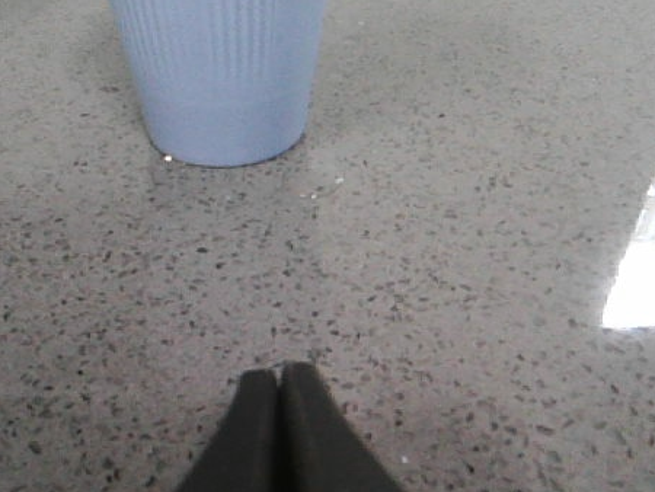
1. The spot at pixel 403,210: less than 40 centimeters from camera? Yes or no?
yes
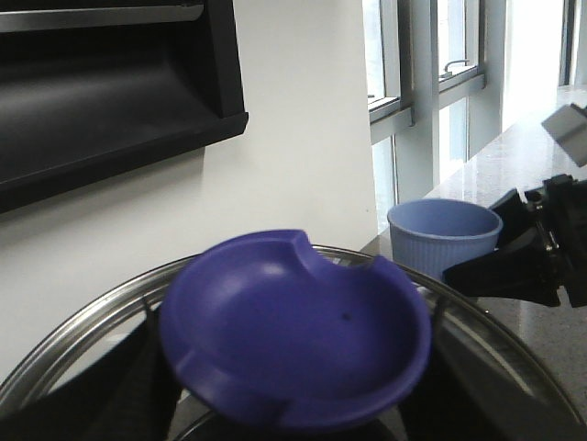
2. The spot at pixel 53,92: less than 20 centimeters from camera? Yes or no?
no
